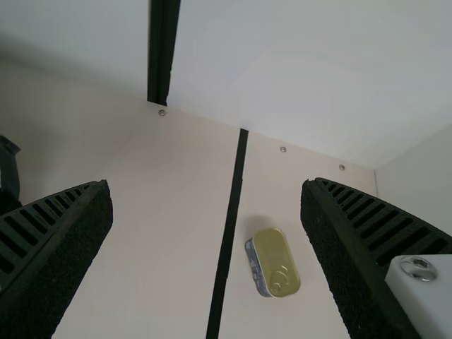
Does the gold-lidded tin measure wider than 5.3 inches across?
No.
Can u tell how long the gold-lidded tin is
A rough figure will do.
Roughly 4 inches.
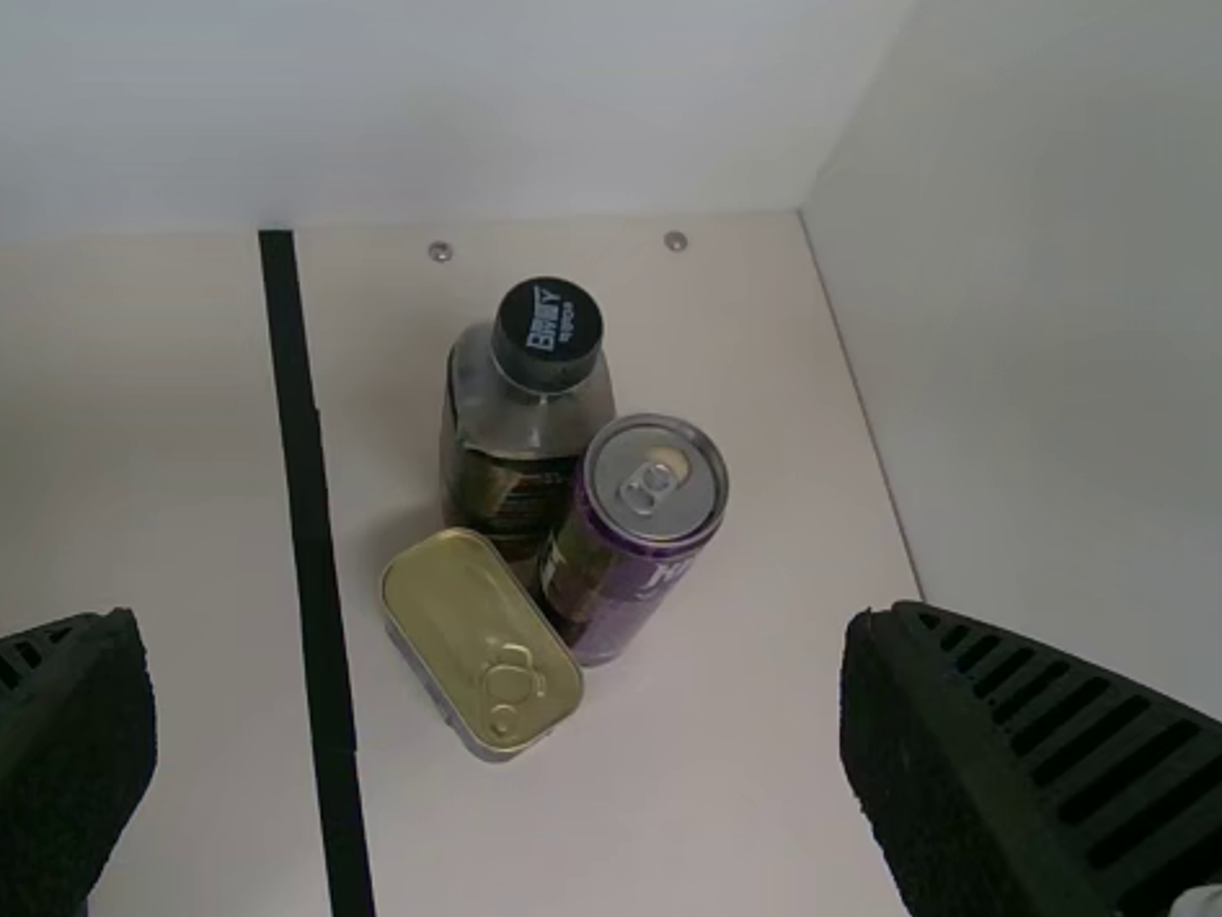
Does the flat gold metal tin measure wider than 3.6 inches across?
No.
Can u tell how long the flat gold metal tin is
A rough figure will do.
Roughly 4 inches.
